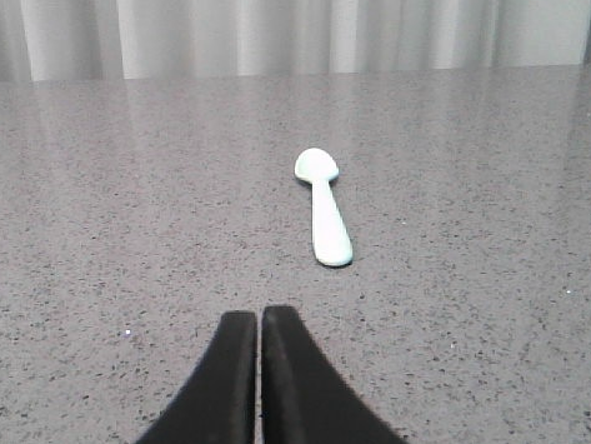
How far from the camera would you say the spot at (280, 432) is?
9.2 centimeters

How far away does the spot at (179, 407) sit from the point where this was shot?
8.4 centimeters

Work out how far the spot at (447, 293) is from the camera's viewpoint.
34.0 centimeters

